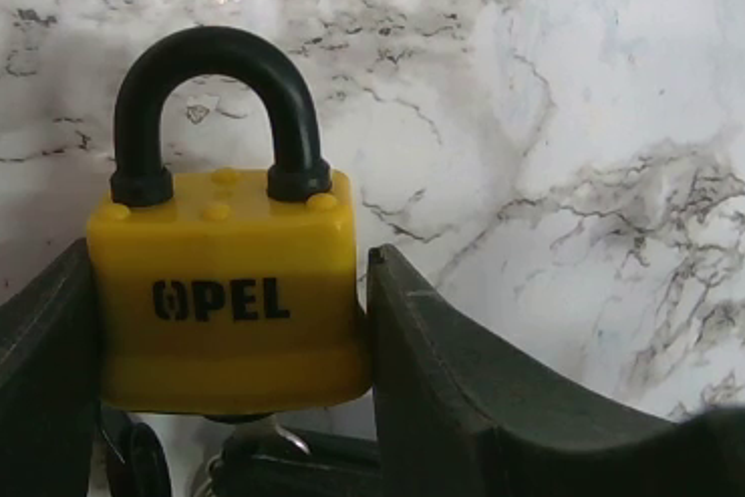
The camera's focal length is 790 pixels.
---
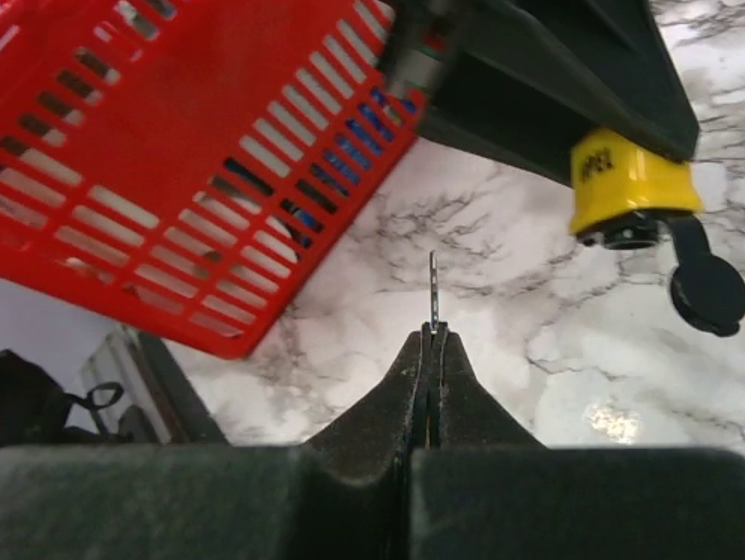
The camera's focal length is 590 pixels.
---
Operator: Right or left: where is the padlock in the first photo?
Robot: left
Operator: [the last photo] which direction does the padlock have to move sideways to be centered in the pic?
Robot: left
